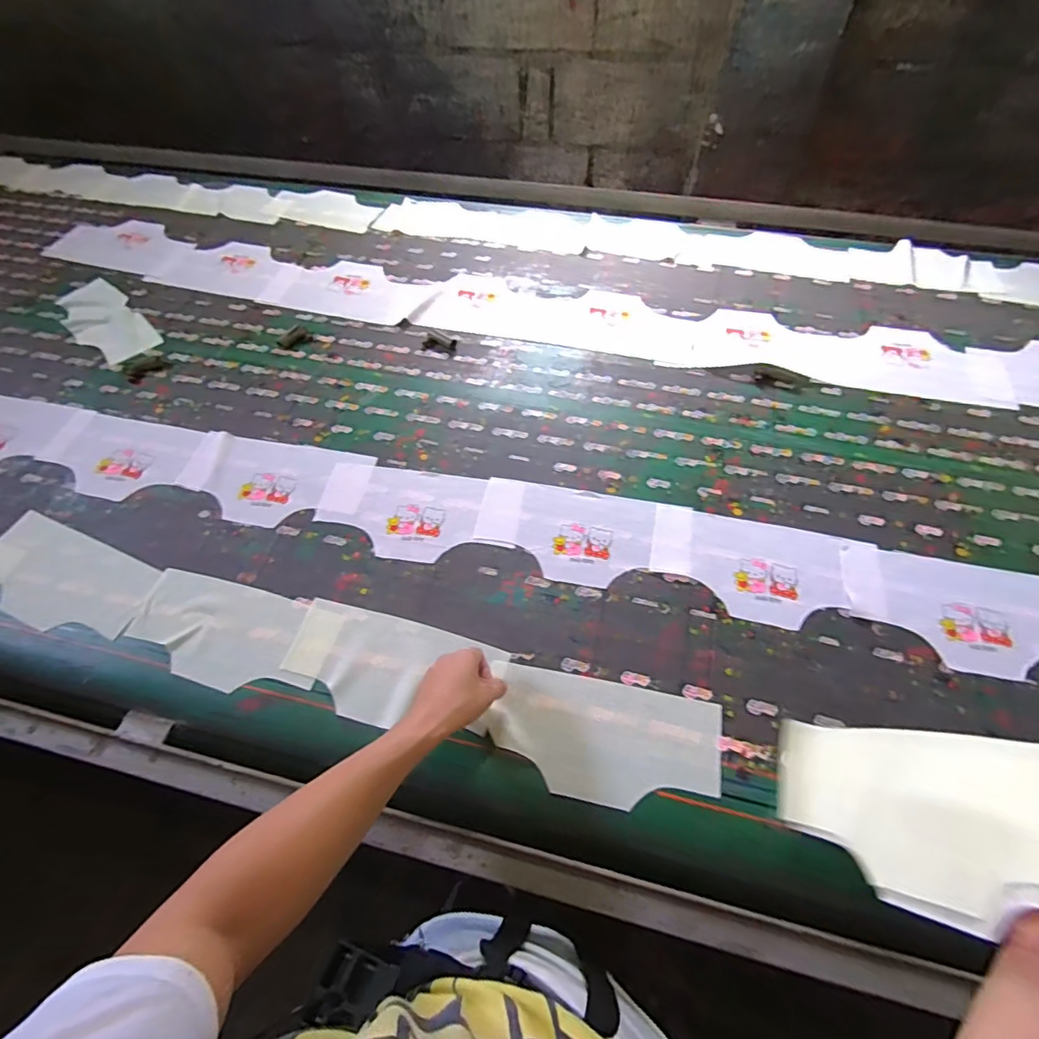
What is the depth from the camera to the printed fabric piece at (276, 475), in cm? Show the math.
Edge pixels: (202, 439), (372, 466)
Real size parallel to the image plane ≈ 27.4 cm
Size in pixels = √((372 - 202)² + (466 - 439)²) = 172 px
Focal length ≈ 510 px
Depth = focal length · real size / size in pixels = 510 · 27.4 / 172 = 81.2 cm
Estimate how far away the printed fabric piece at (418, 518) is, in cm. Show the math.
Edge pixels: (318, 502), (517, 529)
Real size parallel to the image plane ≈ 30.3 cm
Size in pixels = √((517 - 318)² + (529 - 502)²) = 201 px
Depth = focal length · real size / size in pixels = 510 · 30.3 / 201 = 76.9 cm
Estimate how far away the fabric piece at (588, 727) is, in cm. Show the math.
Edge pixels: (484, 718), (720, 769)
Real size parallel to the image plane ≈ 28.5 cm
Size in pixels = √((720 - 484)² + (769 - 718)²) = 241 px
Depth = focal length · real size / size in pixels = 510 · 28.5 / 241 = 60.3 cm
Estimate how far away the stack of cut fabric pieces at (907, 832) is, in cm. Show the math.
Edge pixels: (776, 814), (1038, 814)
Real size parallel to the image plane ≈ 23.1 cm
Size in pixels = 1038 - 776 = 262 px
Depth = focal length · real size / size in pixels = 510 · 23.1 / 262 = 45.0 cm
